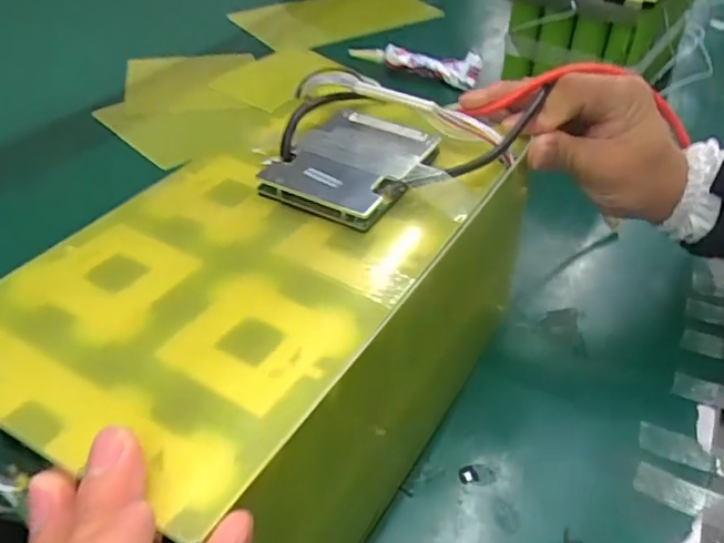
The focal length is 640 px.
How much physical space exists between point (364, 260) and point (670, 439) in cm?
23.2

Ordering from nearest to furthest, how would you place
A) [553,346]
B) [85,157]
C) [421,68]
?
[553,346] → [85,157] → [421,68]

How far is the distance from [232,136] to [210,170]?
357 millimetres

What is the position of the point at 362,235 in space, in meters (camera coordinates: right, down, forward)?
(0.000, -0.016, 0.287)

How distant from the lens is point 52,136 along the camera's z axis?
609 millimetres

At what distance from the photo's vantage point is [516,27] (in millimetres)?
622

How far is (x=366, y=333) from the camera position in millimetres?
244

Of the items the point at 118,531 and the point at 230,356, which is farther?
the point at 230,356

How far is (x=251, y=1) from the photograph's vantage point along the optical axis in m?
1.158

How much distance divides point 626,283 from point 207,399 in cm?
36.6

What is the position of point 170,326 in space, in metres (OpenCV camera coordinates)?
(-0.072, 0.021, 0.245)

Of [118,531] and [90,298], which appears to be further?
[90,298]

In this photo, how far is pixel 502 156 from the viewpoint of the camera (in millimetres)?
333

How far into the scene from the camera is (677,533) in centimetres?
33.2

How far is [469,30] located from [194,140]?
0.556 metres

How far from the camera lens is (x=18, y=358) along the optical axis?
229 mm

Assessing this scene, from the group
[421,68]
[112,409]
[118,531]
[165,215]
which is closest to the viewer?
[118,531]

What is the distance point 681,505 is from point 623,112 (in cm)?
22.4

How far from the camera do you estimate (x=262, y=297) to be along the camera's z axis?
257mm

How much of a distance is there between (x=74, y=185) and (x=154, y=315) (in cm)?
39.6

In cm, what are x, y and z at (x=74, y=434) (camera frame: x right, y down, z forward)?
(-9.0, 5.2, 20.6)

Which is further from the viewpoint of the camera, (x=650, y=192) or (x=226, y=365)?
(x=650, y=192)

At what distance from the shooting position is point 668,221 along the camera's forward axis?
40.0cm
